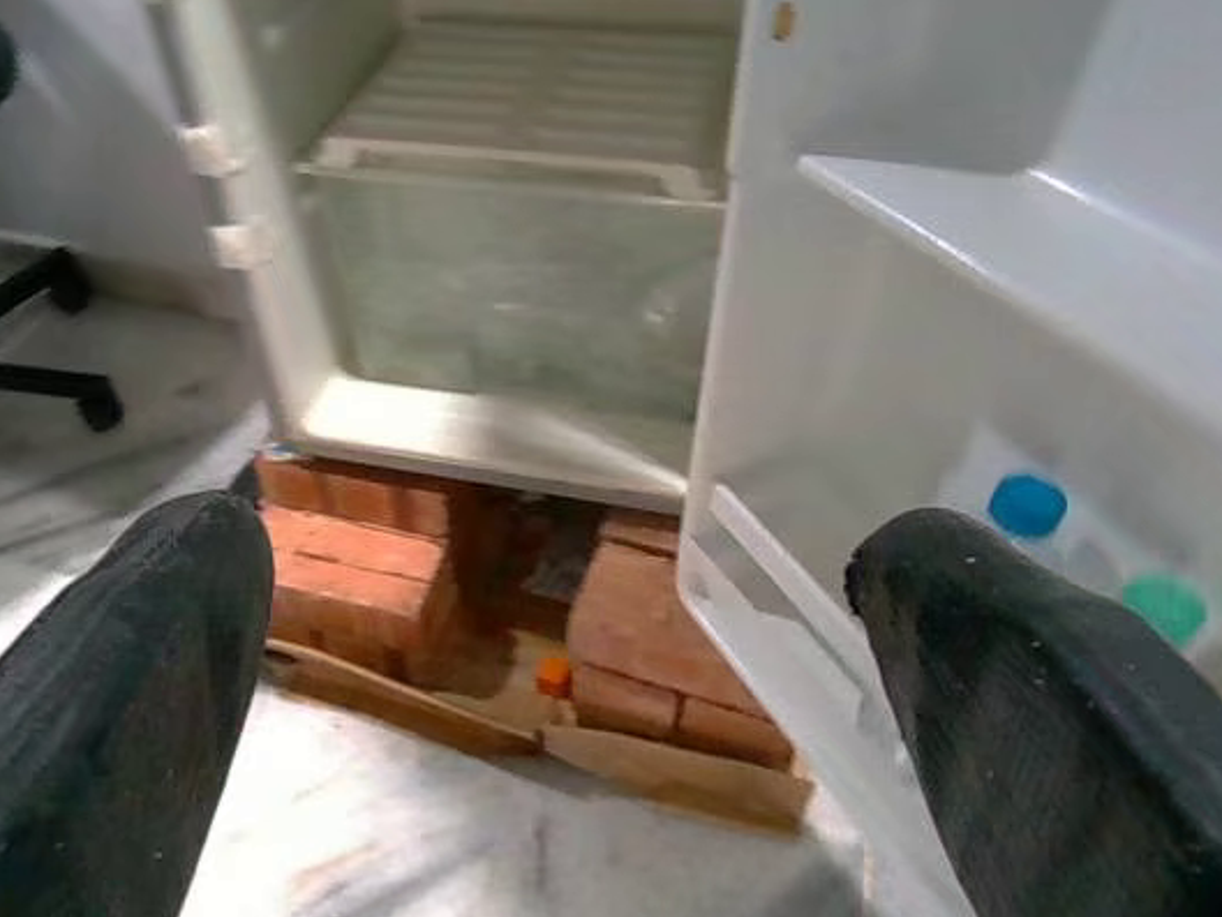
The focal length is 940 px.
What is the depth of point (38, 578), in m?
1.07
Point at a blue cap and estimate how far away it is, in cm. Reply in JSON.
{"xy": [1031, 504], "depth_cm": 43.5}
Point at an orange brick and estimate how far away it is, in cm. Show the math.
Pixel: (624, 705)
Opposite edges: (574, 692), (675, 717)
Size in the image = sqrt((675 - 574)^2 + (717 - 692)^2) = 104 px
Physical size ≈ 8.9 cm
Distance = focal length * physical size / size in the image = 940 * 8.9 / 104 = 80.4 cm
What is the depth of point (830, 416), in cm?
50.2
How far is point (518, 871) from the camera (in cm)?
82.1
